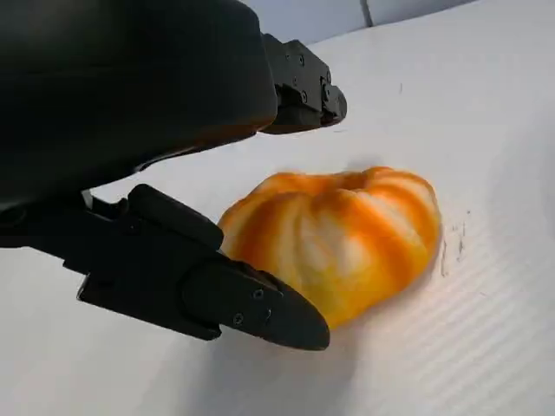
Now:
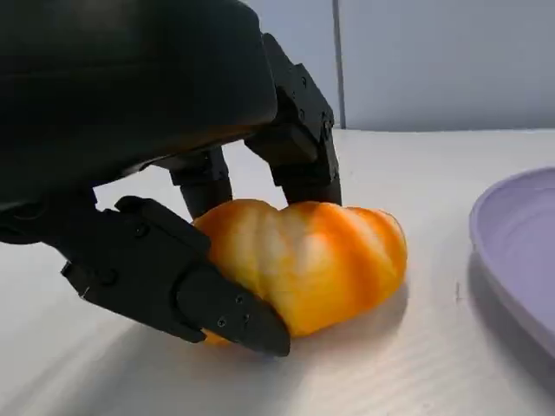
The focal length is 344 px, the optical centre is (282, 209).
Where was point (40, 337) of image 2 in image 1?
[175, 365]
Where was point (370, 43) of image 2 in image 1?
out of view
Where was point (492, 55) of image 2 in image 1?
out of view
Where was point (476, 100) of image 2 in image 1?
out of view
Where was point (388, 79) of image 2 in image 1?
out of view
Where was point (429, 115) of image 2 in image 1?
out of view
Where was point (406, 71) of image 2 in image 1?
out of view
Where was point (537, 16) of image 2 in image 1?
out of view
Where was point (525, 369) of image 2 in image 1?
out of view
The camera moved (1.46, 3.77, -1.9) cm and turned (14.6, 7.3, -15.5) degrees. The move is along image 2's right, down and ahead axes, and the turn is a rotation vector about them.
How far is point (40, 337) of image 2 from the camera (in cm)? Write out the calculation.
In image 1: (175, 365)
Lens distortion: small
Corrected for the turn = (175, 365) rotated by (-14.6, -7.3, 15.5) degrees = (41, 449)
Disparity in y = 449 − 337 = 112 px
Pixels from centre = 449 − 209 = 240 px
Depth = (focal length × move down − pixels from centre × move ahead) ÷ disparity = (344 × 3.77 − 240 × (-1.9)) ÷ 112 = (1296.88 − (-456)) ÷ 112 = 1752.88 ÷ 112 = 15.7 cm
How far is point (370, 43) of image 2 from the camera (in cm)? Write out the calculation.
In image 1: out of view, so can't triangulate
Depth by eye ≈ 38.7 cm
